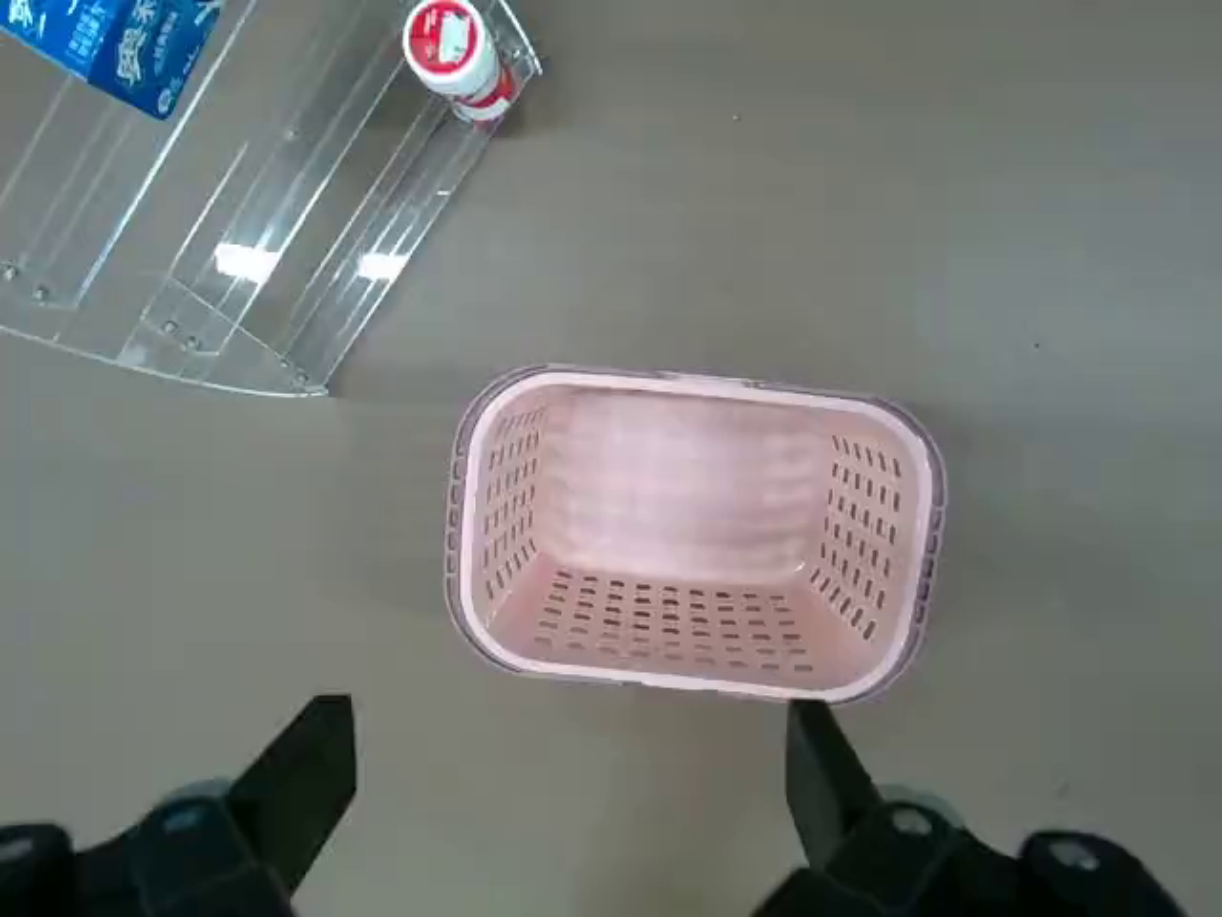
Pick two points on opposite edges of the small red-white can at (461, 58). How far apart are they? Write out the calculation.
Actual size: about 5.1 cm
Edge pixels: (421, 79), (493, 42)
Size in pixels = sqrt((493 - 421)^2 + (79 - 42)^2) = 81 px
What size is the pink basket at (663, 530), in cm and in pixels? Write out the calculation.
Actual size: about 29.9 cm
Edge pixels: (449, 509), (936, 557)
Size in pixels = sqrt((936 - 449)^2 + (557 - 509)^2) = 489 px
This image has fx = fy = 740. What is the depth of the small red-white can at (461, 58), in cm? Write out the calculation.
Depth = focal length * actual size / size in pixels = 740 * 5.1 / 81 = 46.6 cm
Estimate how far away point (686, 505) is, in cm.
62.4
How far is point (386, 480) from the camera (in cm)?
63.7
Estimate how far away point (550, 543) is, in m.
0.632
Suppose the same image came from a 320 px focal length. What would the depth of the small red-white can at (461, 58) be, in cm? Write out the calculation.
Depth = focal length * actual size / size in pixels = 320 * 5.1 / 81 = 20.1 cm
